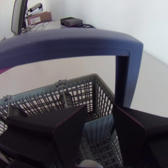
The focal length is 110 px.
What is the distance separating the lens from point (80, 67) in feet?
1.24

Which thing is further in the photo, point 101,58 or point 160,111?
point 101,58

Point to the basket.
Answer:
(50, 99)

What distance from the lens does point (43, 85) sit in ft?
1.07

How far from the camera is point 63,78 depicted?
1.122 ft

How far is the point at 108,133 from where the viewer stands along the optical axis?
178 mm

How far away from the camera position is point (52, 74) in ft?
1.20

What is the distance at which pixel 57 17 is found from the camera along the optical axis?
1.37m

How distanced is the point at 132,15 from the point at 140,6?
69 mm

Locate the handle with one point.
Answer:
(64,44)

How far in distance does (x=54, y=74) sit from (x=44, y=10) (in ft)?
7.50

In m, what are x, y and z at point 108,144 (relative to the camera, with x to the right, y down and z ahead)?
(0.045, 0.124, 0.187)

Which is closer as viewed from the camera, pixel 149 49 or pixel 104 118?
pixel 104 118

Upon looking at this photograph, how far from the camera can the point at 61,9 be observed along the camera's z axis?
112.4 cm

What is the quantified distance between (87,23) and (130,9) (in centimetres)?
46.5

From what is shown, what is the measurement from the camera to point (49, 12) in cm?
160.3

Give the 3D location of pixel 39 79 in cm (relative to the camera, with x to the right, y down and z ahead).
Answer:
(-15.5, -1.4, 34.9)

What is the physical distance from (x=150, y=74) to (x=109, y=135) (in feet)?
0.90

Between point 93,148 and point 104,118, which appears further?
point 93,148
